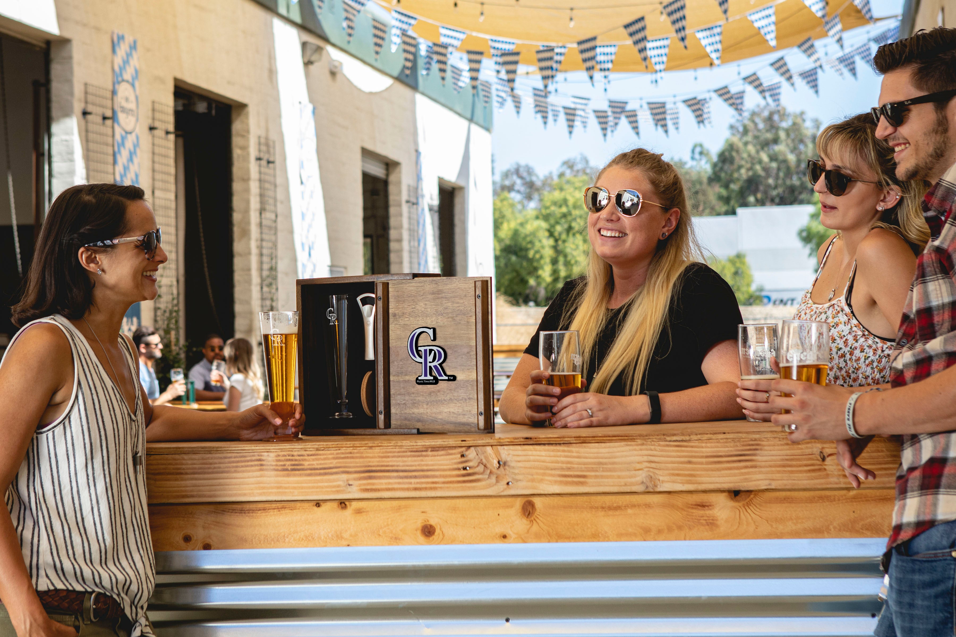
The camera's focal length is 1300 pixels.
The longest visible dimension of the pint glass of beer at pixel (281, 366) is 23 cm.
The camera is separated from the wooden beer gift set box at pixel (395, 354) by 234 cm.
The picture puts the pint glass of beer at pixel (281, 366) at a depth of 232 cm.
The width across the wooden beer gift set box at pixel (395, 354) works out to 34 cm.
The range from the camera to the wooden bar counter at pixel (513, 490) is 217 cm.
